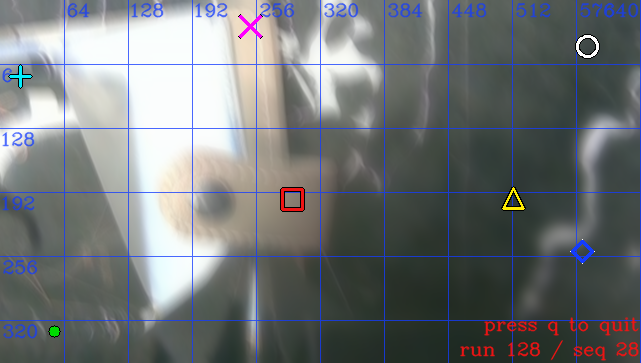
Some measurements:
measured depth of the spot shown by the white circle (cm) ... 10.4
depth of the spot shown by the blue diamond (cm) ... 11.6
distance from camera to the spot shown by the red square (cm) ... 12.7
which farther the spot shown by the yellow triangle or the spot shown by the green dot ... spot shown by the green dot
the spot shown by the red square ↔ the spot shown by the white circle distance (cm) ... 6.7
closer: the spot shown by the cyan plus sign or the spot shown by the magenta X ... spot shown by the magenta X
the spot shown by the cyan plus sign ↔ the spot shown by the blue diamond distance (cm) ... 18.0
